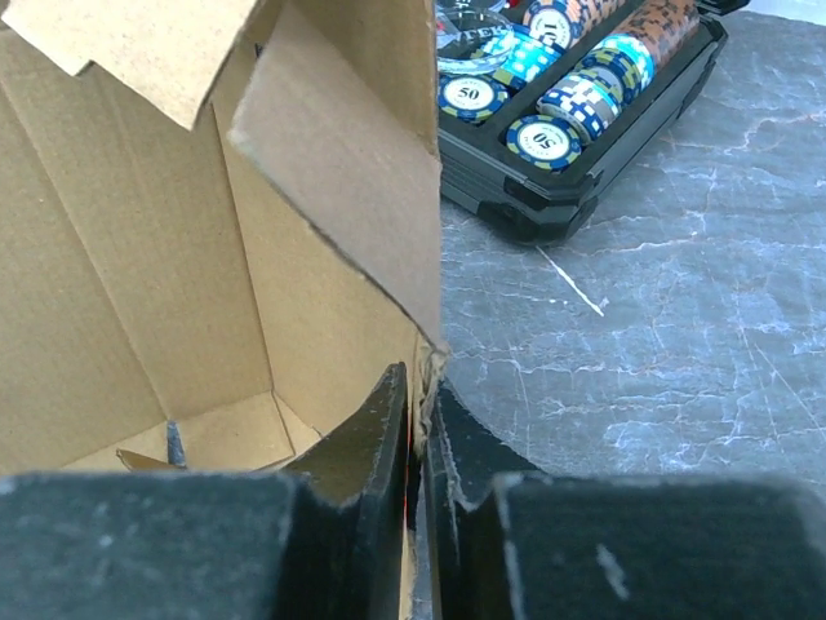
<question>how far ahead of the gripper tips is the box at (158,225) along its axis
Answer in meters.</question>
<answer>0.058</answer>
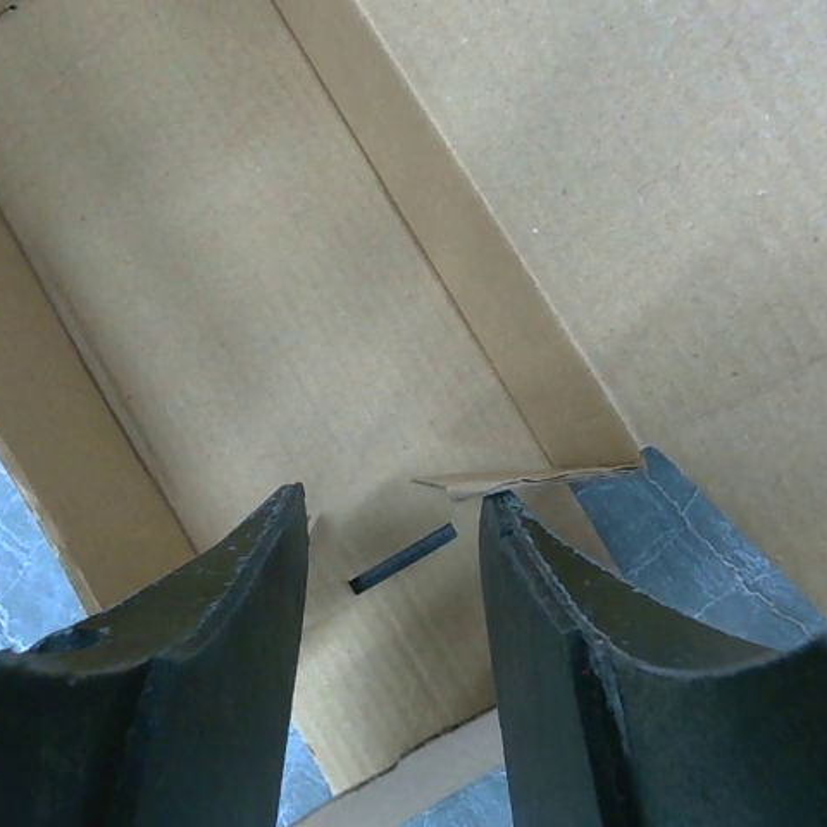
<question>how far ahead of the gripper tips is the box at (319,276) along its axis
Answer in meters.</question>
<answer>0.063</answer>
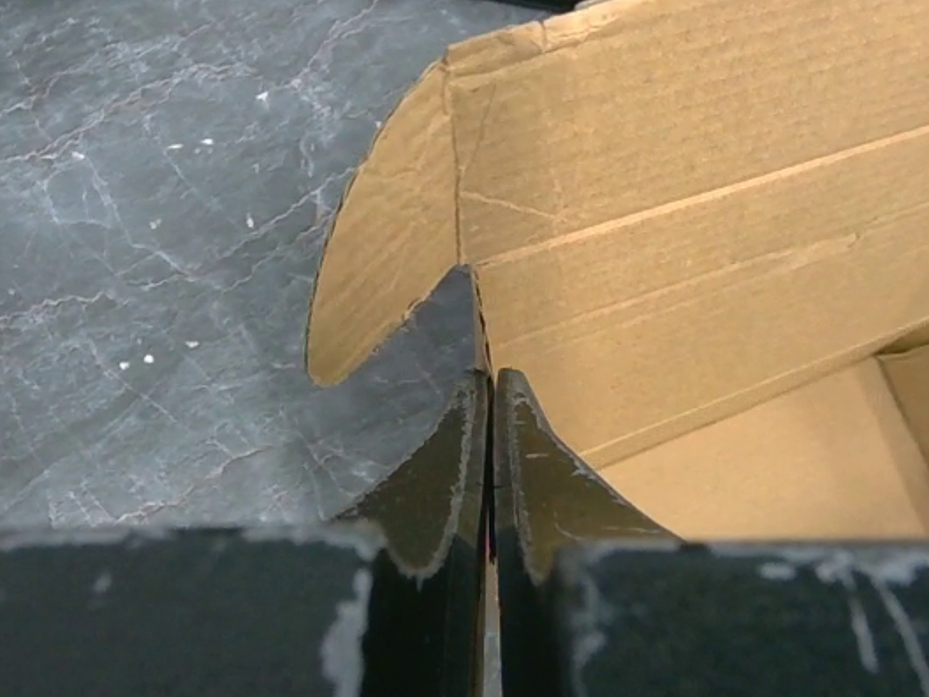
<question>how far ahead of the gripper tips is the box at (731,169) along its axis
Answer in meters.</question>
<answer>0.035</answer>
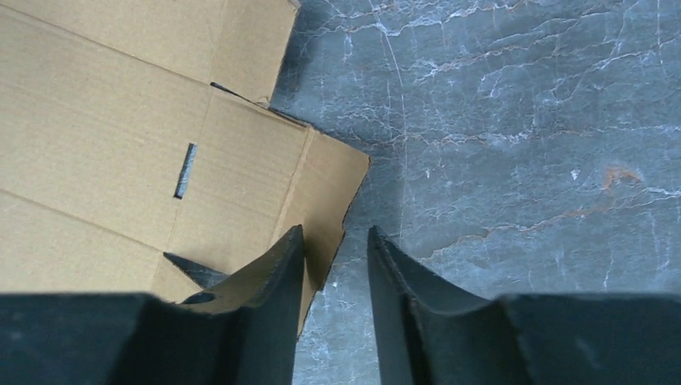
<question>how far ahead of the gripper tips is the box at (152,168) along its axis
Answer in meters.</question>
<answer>0.040</answer>
